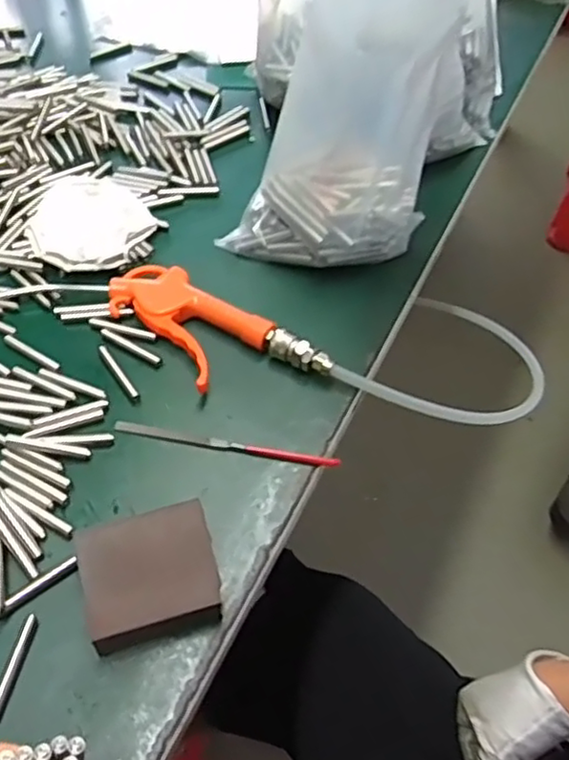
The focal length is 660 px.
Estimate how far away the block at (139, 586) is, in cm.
39.4
